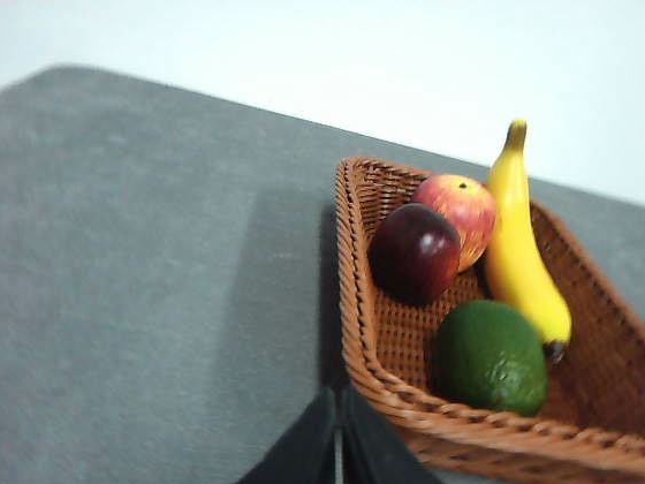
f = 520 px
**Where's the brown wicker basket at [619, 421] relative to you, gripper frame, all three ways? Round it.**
right 16 centimetres, down 11 centimetres and forward 15 centimetres

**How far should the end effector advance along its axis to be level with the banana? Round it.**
~25 centimetres

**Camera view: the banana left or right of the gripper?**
right

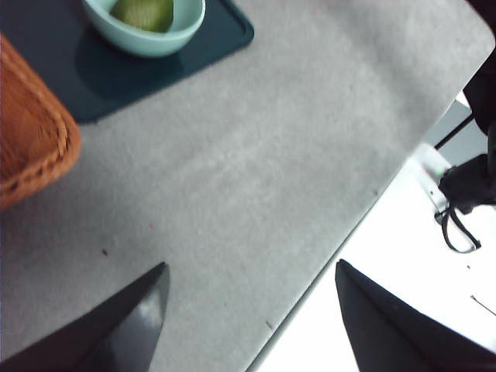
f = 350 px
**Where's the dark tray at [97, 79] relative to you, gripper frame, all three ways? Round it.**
left 16 centimetres, up 5 centimetres and forward 26 centimetres

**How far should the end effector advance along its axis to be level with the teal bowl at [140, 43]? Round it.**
~26 centimetres

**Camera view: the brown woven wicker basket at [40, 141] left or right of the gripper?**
left

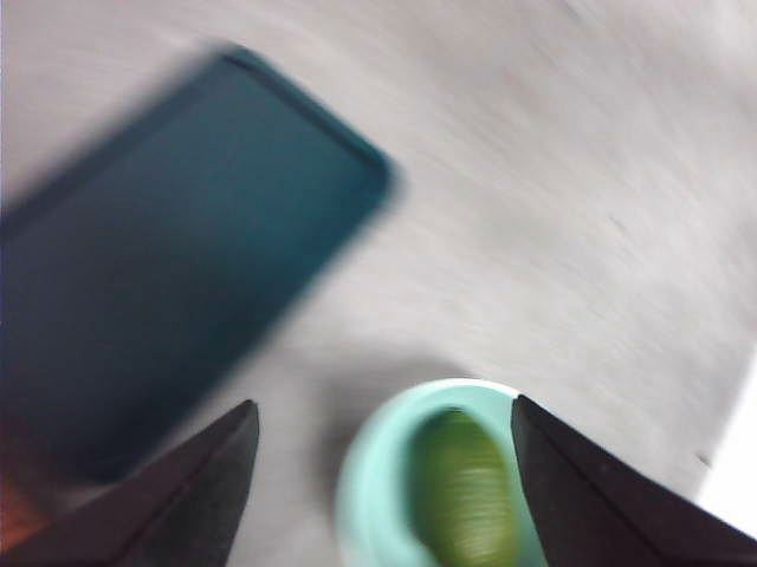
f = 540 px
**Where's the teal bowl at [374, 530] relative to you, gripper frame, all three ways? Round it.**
left 1 centimetre, down 16 centimetres and forward 12 centimetres

